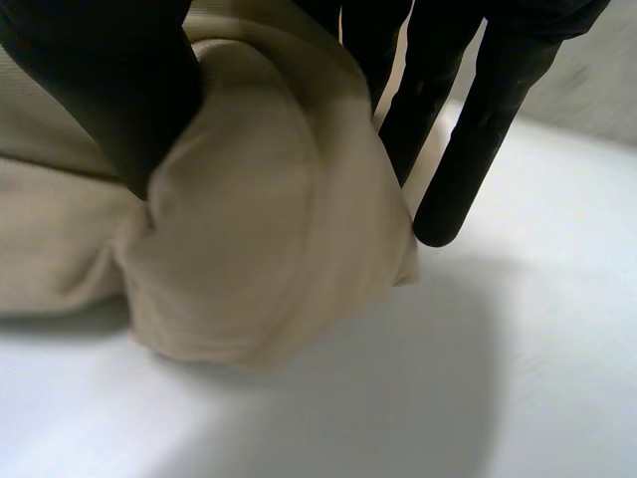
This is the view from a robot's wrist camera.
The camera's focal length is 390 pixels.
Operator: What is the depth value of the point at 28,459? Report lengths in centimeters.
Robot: 19.8 centimeters
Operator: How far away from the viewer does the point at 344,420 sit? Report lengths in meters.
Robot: 0.223 meters
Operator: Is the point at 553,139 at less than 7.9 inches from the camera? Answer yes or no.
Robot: No
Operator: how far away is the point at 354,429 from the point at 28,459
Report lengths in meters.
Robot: 0.170 meters
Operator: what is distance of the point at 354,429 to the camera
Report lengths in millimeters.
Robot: 221 millimeters
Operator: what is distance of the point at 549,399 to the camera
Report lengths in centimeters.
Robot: 23.8 centimeters
